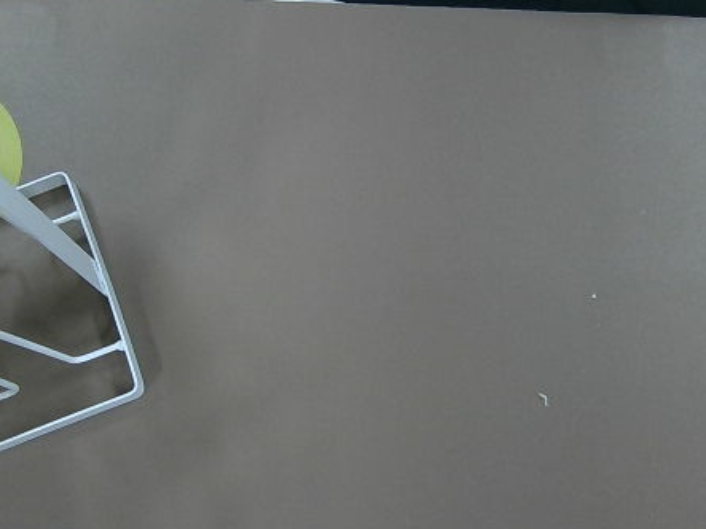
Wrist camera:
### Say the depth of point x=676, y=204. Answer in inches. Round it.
17

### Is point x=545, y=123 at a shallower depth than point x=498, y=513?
Nope

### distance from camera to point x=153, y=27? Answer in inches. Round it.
17

